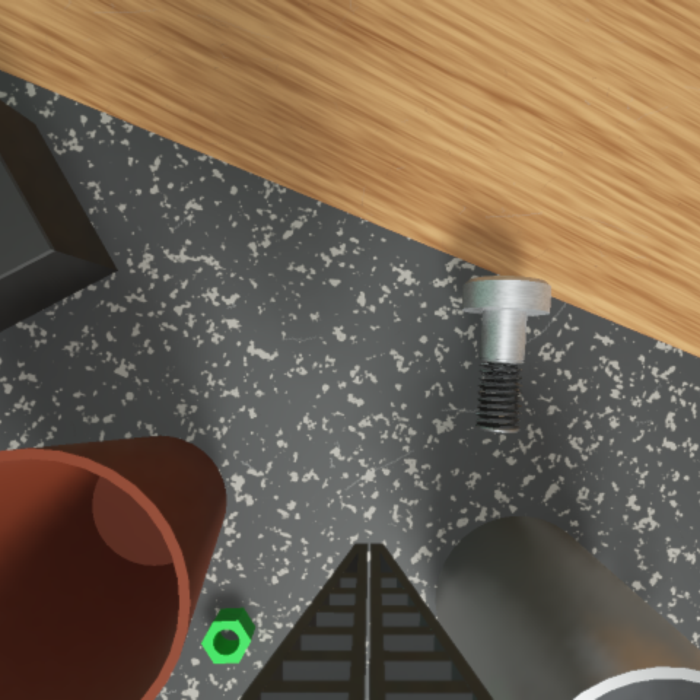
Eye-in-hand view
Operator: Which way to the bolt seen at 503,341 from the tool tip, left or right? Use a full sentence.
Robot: In this image, the bolt seen at 503,341 sits on the gripper's right.
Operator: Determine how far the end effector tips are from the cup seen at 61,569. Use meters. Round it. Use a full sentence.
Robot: The cup seen at 61,569 sits 0.14 metres from the gripper's fingertips.
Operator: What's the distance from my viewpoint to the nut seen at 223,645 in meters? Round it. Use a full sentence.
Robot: The camera sees the nut seen at 223,645 at a depth of 0.20 metres.
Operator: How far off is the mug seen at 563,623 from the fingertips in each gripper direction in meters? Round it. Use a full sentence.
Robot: Measured from the fingertips in the gripper frame, the mug seen at 563,623 lies 0.06 metres to the right, 0.02 metres down and 0.00 metres forward.
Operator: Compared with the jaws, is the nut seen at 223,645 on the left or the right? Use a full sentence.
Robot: To grasp the nut seen at 223,645, the jaws have to slide left.
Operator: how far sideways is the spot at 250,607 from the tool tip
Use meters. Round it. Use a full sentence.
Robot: The sideways correction needed to align the end effector with the spot at 250,607 is 0.06 metres to the left.
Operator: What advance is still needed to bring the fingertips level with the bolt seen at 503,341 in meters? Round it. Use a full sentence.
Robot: The fingertips would come level with the bolt seen at 503,341 after a forward move of 0.05 metres.
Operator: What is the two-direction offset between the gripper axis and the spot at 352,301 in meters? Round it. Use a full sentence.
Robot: Along its own axes, the gripper should go toward the spot at 352,301 by 0.01 metres to the left and 0.09 metres up.
